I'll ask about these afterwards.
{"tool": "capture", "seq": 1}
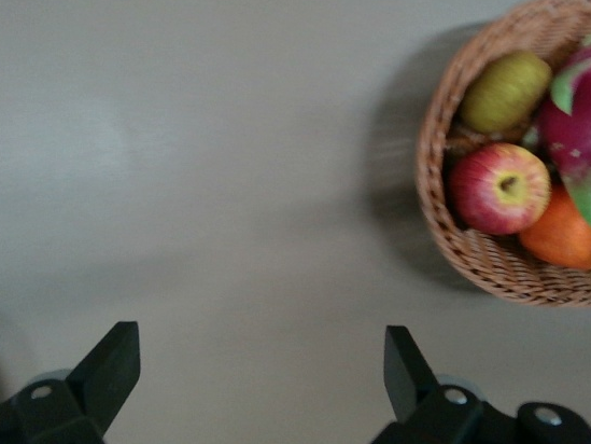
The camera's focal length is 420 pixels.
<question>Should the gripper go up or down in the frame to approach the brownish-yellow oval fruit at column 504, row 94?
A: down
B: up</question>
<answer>B: up</answer>
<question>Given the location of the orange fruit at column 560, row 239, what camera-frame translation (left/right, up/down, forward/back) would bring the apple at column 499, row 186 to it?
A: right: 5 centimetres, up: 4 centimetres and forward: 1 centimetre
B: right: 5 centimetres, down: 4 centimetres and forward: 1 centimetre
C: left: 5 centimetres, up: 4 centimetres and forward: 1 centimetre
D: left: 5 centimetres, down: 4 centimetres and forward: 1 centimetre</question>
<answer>B: right: 5 centimetres, down: 4 centimetres and forward: 1 centimetre</answer>
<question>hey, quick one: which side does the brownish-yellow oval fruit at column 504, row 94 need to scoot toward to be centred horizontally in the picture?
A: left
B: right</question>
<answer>A: left</answer>
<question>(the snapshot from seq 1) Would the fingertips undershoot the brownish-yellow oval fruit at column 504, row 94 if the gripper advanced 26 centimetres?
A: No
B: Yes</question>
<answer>A: No</answer>
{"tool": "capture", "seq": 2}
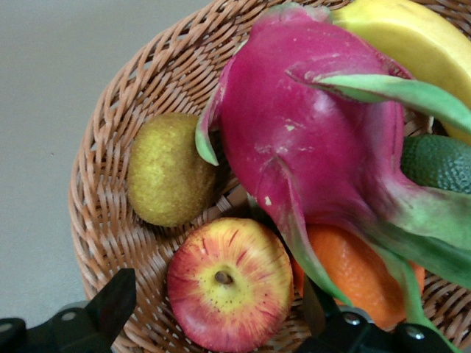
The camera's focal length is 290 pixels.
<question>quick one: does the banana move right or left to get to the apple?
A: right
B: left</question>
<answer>B: left</answer>
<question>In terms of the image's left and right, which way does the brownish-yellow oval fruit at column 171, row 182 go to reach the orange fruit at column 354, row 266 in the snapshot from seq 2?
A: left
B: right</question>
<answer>B: right</answer>
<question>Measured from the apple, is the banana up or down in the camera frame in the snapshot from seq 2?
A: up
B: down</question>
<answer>A: up</answer>
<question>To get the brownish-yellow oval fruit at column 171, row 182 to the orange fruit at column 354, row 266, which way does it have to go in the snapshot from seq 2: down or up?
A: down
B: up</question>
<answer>A: down</answer>
